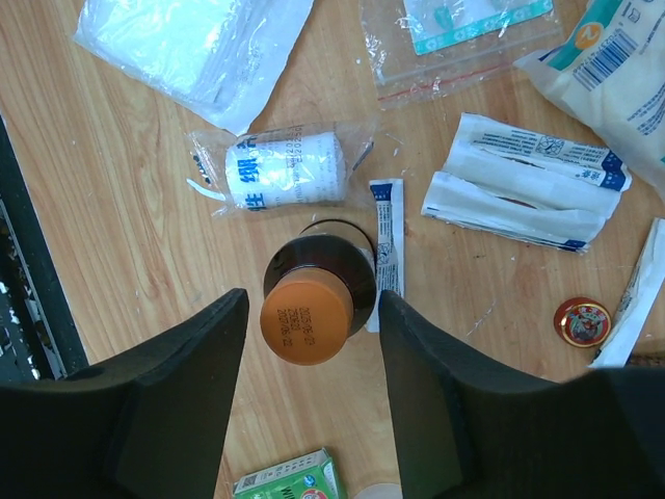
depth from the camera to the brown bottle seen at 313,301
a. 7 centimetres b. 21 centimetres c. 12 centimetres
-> c
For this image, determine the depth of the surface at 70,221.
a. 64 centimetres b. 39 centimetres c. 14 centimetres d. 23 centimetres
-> d
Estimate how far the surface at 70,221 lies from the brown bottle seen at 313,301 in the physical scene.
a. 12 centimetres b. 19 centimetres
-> b
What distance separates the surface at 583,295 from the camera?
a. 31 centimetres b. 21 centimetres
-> b
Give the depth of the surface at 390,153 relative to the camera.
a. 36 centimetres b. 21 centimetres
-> b
